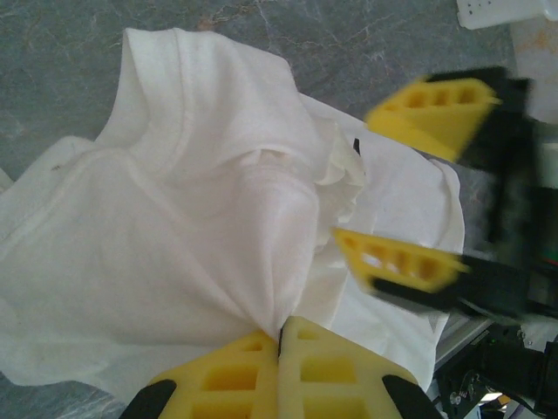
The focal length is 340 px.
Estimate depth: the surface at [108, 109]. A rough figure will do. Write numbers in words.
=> Twenty-three centimetres
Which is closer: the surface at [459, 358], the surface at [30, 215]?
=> The surface at [30, 215]
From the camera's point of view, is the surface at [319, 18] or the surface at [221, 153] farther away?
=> The surface at [319, 18]
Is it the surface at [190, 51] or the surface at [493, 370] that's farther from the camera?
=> The surface at [493, 370]
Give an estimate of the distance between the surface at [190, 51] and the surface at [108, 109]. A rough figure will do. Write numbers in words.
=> Eleven centimetres
